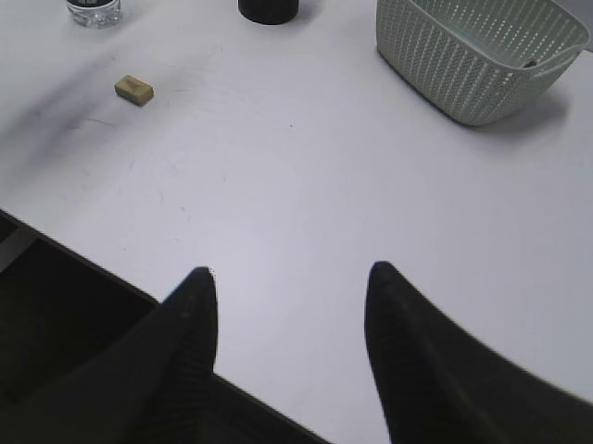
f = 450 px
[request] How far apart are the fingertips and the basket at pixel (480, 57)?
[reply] Looks like 381mm.
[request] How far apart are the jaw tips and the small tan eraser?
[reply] 407mm, roughly.
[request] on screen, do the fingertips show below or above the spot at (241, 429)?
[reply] In the picture, the fingertips are above the spot at (241, 429).
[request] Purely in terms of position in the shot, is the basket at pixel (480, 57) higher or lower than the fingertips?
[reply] In the shot, the basket at pixel (480, 57) appears higher than the fingertips.
